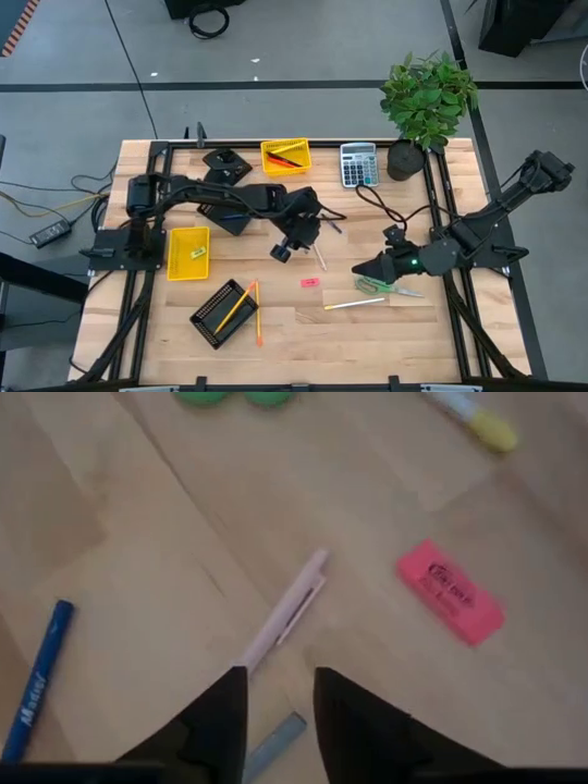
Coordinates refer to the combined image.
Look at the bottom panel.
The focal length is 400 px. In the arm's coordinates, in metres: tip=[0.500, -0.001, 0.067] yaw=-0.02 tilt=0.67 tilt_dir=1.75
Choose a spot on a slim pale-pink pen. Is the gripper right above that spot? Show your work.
Slim pale-pink pen: at (283, 624)
Going straight down, the gripper lands at: (300, 710)
Offset right in the picture ≈ -0.006 m
Offset up in the picture ≈ 0.040 m
Picture right, in the arm's axes = (cos(yaw), sin(yaw)) = (cos(-0.02), sin(-0.02)) = (1.000, -0.020)
Picture up, in the arm's axes = (-sin(yaw), cos(yaw)) = (0.020, 1.000)
Move = offset right × picture right + offset up × picture up = -0.006 × (1.000, -0.020) + 0.040 × (0.020, 1.000) = (-0.005, 0.040) m
New position = tip + move = (0.500, -0.001) + (-0.005, 0.040) = (0.495, 0.039) m
Distance to move = √((-0.005)² + 0.040²) = 0.040 m
Lined up (within 0.02 m)? 0.040 ≥ 0.02, so no
